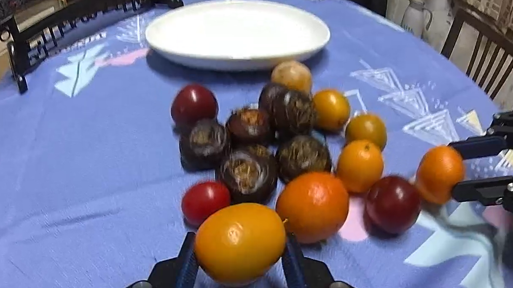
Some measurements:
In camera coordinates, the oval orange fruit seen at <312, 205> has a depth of 13 centimetres.
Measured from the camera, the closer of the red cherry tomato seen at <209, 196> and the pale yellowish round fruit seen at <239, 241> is the pale yellowish round fruit.
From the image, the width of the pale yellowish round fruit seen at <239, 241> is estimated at 4 centimetres.
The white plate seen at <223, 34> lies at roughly 35 centimetres from the camera.
